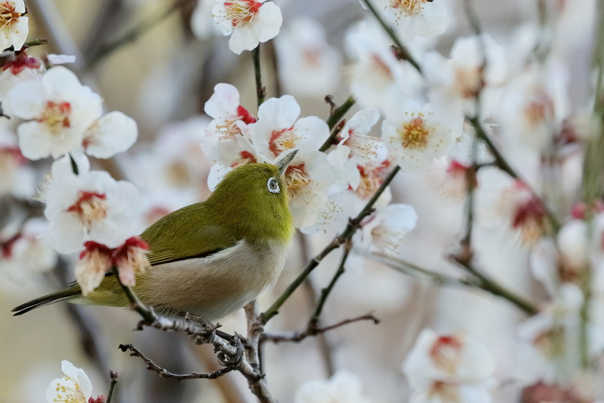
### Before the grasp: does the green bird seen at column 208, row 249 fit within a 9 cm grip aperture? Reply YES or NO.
YES

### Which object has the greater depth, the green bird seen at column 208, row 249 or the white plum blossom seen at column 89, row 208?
green bird

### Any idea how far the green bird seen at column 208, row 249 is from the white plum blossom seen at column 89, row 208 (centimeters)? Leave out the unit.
7.5

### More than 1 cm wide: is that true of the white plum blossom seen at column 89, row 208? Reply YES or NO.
YES

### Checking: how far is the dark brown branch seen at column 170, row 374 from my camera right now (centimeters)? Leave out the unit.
28.2

